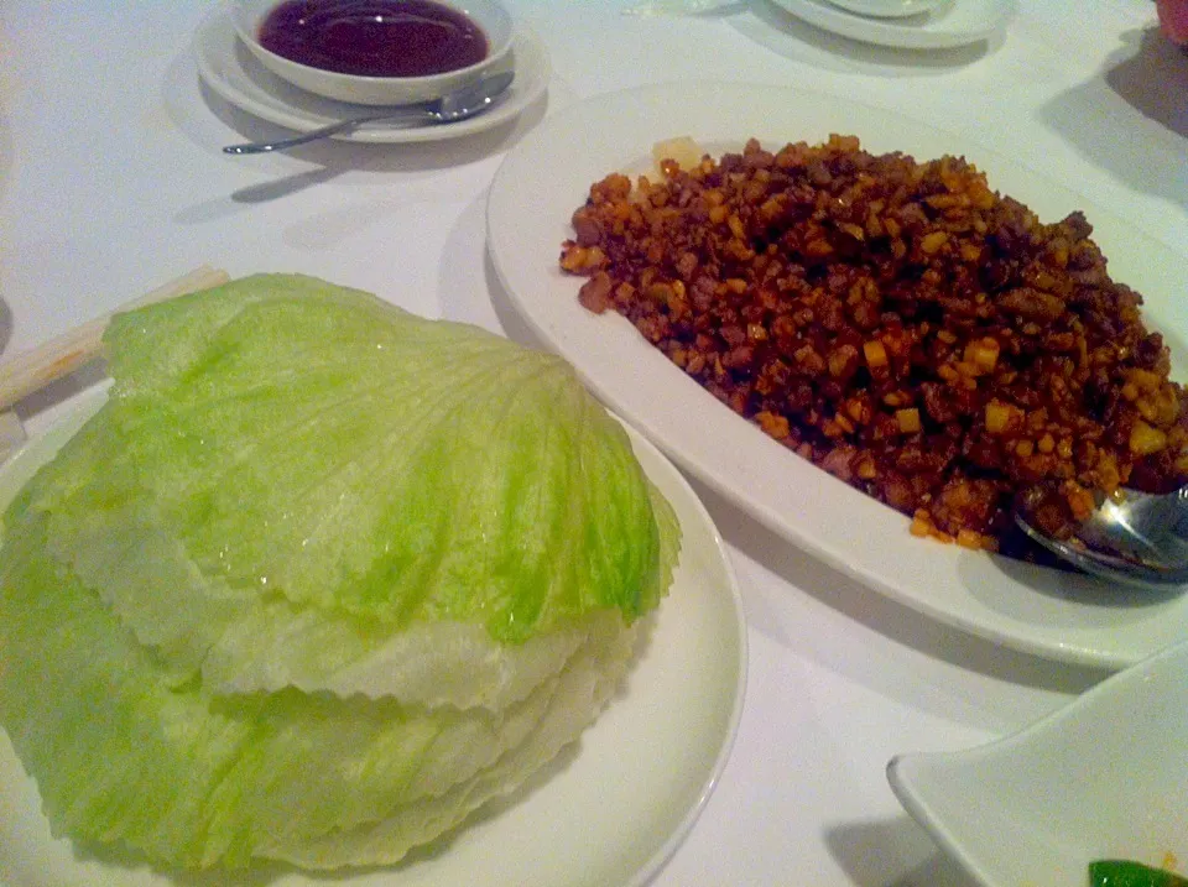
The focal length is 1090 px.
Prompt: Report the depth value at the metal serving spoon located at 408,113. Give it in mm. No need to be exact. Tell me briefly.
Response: It's 485 millimeters away.

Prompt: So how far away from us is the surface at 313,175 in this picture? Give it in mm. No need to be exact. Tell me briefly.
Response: It's 474 millimeters away.

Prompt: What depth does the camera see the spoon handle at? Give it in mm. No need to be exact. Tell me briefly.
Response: 459 millimeters, roughly.

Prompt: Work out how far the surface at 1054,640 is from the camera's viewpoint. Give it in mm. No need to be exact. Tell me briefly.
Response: About 332 millimeters from the camera.

